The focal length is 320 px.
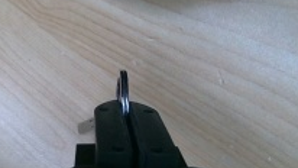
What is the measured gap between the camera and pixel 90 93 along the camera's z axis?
0.17 m

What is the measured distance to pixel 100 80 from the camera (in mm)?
175

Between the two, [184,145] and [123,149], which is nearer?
[123,149]

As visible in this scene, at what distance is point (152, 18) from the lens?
7.02 inches

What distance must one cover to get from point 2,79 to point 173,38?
9.9cm

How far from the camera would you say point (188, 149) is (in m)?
0.17

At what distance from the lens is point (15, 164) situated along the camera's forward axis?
0.555 ft

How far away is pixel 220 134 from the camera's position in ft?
0.57

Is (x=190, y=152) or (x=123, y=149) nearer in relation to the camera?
(x=123, y=149)

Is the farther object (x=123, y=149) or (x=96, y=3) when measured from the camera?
(x=96, y=3)

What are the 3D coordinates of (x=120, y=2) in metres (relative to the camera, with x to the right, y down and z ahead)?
(-0.016, -0.045, 0.179)

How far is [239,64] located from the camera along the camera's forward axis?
177 millimetres

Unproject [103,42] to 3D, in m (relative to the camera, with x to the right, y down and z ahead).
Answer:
(-0.026, -0.023, 0.176)

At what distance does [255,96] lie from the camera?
0.577 ft

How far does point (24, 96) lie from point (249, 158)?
128 millimetres

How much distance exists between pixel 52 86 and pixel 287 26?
0.13 metres

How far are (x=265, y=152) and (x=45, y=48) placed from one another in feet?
0.43
